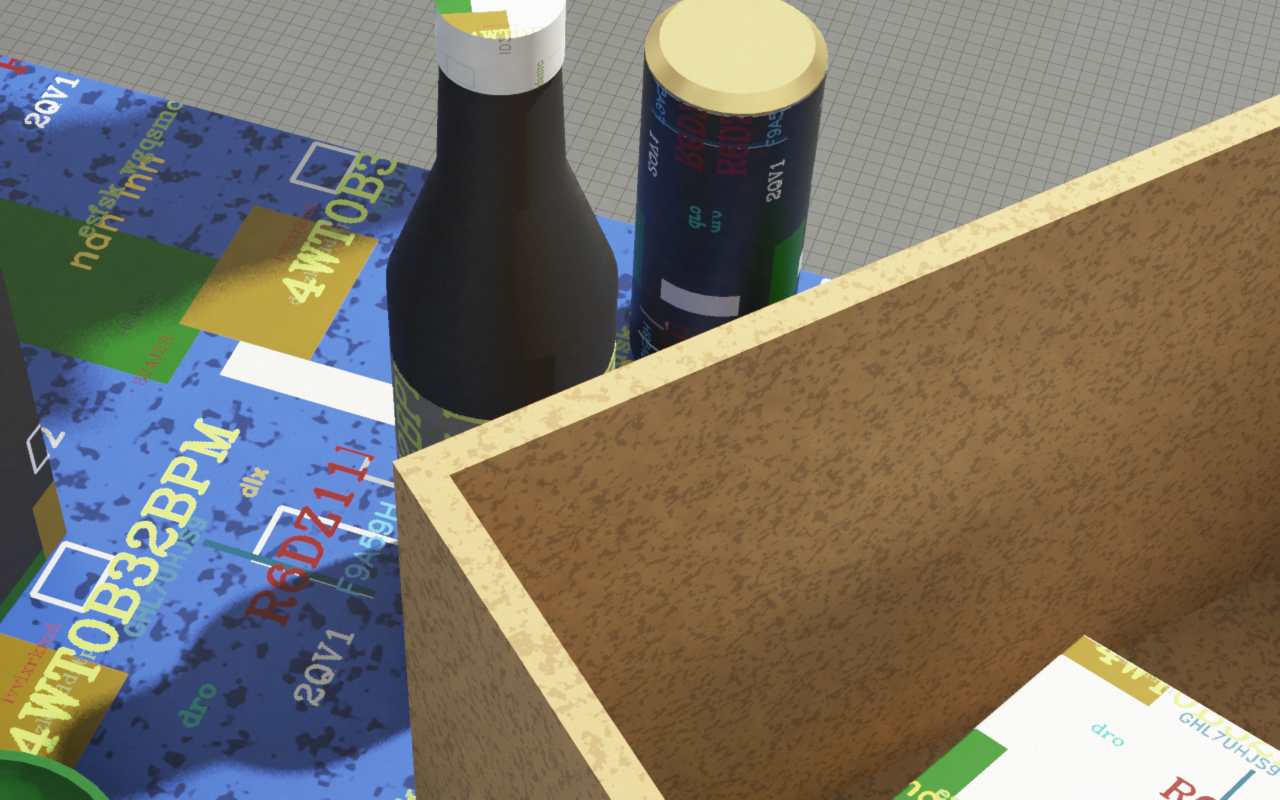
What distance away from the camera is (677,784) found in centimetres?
60.2

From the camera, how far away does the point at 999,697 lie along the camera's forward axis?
673mm

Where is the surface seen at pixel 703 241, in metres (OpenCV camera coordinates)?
(0.019, -0.047, 0.695)

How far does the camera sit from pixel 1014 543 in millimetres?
606

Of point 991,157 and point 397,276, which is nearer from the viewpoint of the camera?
point 397,276

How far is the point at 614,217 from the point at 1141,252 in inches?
46.35

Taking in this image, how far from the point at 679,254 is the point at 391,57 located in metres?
1.140

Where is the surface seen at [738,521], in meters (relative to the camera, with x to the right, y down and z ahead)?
(0.022, 0.027, 0.524)

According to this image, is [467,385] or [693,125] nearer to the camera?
[467,385]

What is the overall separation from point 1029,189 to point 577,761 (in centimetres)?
137.0

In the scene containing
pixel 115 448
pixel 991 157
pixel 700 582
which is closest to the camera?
pixel 700 582

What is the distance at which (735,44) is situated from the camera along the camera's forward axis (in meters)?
0.667

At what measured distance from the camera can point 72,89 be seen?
83.9 cm

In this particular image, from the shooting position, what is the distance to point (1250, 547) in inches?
27.28

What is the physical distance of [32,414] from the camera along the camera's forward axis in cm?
66.5

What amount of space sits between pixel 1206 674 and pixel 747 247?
0.612 ft

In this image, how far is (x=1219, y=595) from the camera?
0.707 meters
